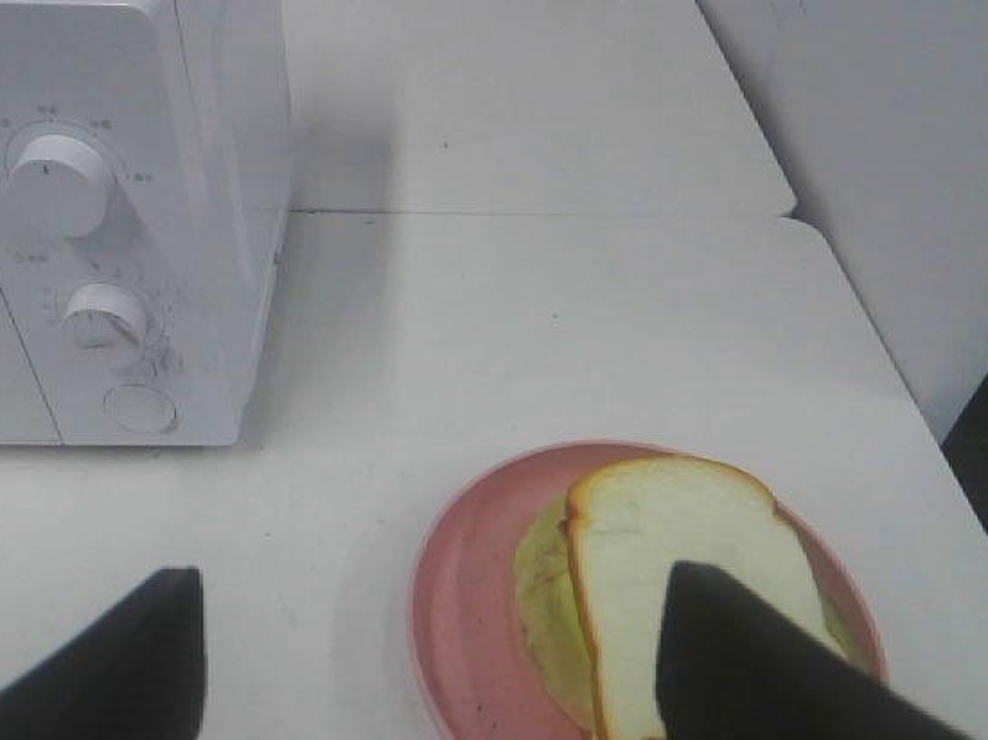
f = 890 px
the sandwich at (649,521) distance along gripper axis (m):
0.260
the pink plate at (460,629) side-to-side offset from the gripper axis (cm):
right: 1.9
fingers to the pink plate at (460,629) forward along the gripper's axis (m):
0.258
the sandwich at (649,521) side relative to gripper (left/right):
right
